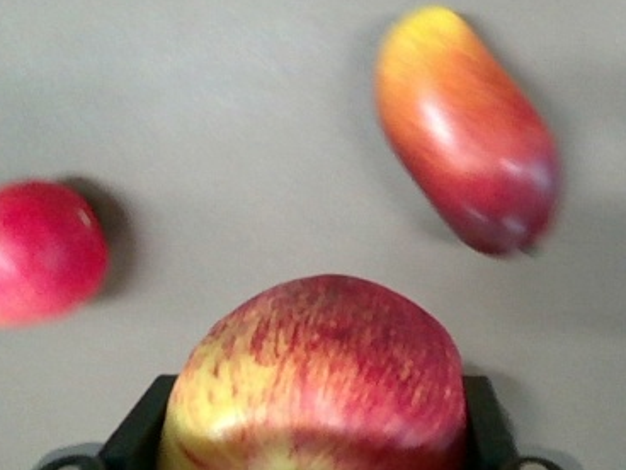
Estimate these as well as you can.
pixel of the oval red-and-yellow mango: (470, 128)
